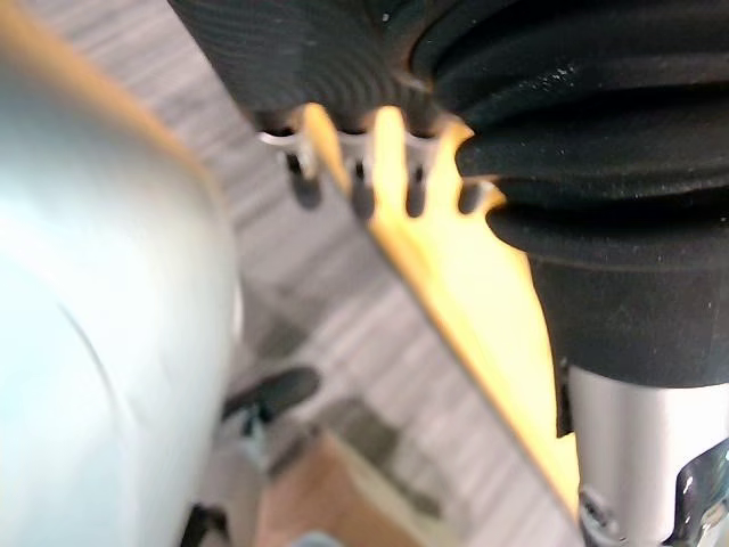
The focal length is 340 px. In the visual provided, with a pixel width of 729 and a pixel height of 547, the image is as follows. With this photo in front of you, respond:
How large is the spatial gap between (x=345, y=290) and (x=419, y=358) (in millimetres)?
208

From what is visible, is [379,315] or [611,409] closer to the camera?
[611,409]

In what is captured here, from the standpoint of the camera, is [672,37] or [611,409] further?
[611,409]

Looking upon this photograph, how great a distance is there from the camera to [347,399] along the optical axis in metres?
0.621

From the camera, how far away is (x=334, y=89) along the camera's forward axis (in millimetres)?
77

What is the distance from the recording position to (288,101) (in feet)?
0.280

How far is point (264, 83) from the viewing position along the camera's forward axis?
80mm

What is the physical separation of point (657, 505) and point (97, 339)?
155mm

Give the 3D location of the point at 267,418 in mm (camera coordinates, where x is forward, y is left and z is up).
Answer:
(565, 179, -221)

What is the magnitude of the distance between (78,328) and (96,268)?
0.065 ft

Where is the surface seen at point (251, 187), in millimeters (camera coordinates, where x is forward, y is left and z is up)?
(530, 192, 149)

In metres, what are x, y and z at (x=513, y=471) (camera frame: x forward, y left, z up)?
(0.818, -0.325, -0.443)

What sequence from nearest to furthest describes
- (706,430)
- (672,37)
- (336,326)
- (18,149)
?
(672,37) → (706,430) → (18,149) → (336,326)

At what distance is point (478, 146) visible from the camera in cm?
5.9

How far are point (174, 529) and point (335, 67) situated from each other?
185mm

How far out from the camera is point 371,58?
0.064 meters

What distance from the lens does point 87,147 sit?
12.2cm

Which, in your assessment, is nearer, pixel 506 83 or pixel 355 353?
pixel 506 83

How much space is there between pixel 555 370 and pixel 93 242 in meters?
0.141

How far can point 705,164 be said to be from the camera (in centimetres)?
4.2

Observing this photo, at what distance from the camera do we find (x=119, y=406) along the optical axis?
0.366 feet

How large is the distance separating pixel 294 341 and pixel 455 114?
0.547 meters

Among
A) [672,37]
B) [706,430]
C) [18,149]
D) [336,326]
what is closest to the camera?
[672,37]
